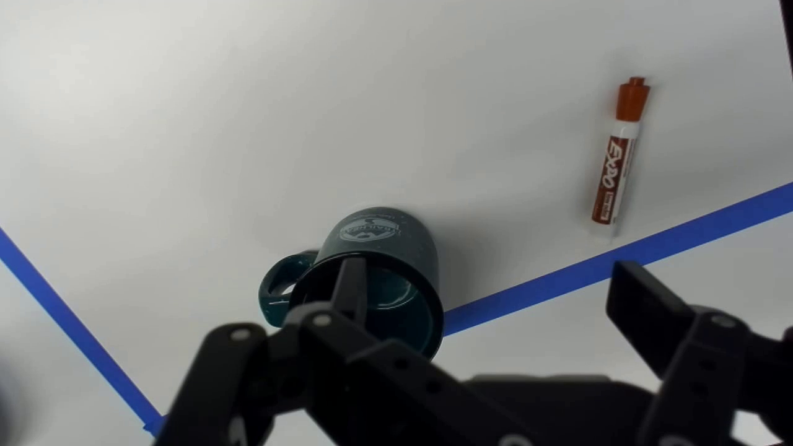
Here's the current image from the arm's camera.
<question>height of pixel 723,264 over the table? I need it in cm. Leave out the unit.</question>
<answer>0.0</answer>
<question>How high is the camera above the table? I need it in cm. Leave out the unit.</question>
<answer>34.0</answer>
